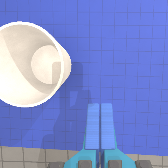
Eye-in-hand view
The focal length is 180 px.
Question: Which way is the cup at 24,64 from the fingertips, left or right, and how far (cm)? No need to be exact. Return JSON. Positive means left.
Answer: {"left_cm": 11}

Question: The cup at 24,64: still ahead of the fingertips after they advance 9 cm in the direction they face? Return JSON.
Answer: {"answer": true}

